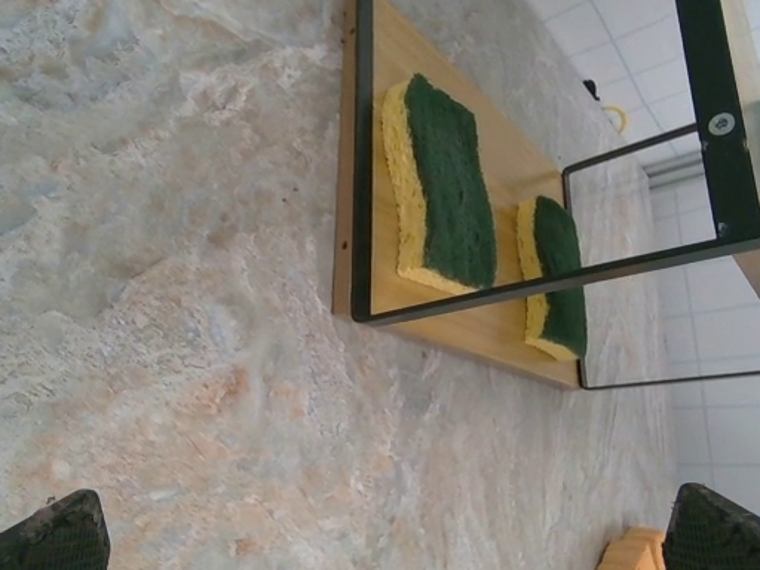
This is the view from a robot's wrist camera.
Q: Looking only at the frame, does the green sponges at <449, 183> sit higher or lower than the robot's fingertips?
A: In the frame, the green sponges at <449, 183> appears higher than the robot's fingertips.
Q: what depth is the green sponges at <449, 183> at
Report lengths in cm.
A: The z-distance from the camera to the green sponges at <449, 183> is 31.7 centimeters.
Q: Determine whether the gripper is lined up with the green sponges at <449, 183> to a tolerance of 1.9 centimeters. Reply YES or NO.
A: NO
